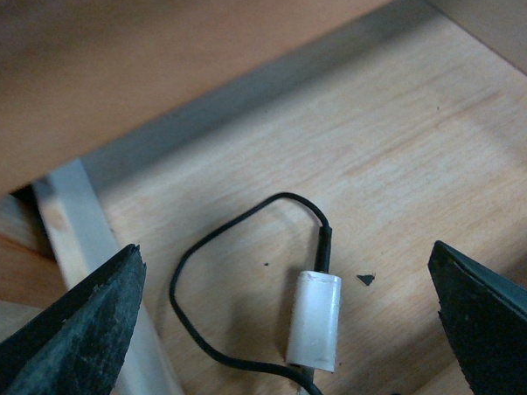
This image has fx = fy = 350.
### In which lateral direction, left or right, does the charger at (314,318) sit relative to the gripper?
right

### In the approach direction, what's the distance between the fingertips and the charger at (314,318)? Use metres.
0.044

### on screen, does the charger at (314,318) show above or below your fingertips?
below

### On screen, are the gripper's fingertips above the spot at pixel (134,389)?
yes

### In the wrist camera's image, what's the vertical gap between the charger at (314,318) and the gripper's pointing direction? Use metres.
down 0.077

